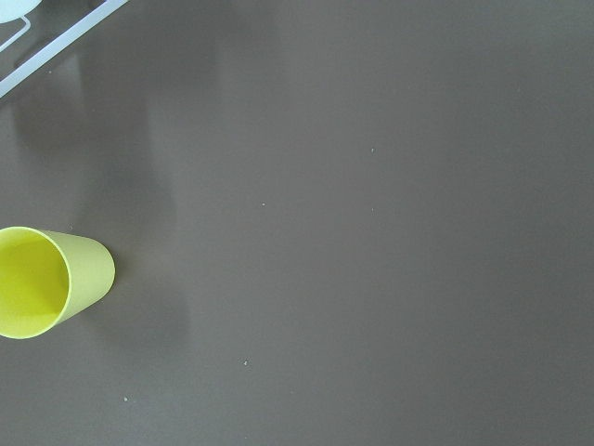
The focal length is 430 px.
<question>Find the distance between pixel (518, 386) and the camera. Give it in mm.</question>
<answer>Pixel (518, 386) lies at roughly 346 mm from the camera.</answer>
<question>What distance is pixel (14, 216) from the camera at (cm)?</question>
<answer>In camera coordinates, pixel (14, 216) has a depth of 37.7 cm.</answer>
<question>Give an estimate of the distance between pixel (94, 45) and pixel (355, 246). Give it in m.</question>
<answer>Measured in 3D, the distance from pixel (94, 45) to pixel (355, 246) is 0.283 m.</answer>
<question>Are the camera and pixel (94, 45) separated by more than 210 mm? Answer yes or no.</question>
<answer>Yes</answer>
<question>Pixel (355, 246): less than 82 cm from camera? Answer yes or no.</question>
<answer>Yes</answer>
